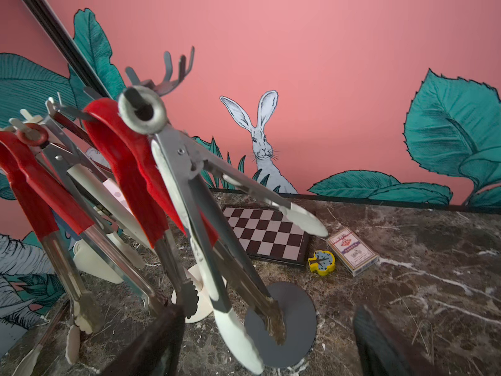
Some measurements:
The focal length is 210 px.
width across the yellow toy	0.055m.
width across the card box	0.064m.
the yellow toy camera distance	0.449m.
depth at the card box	0.443m.
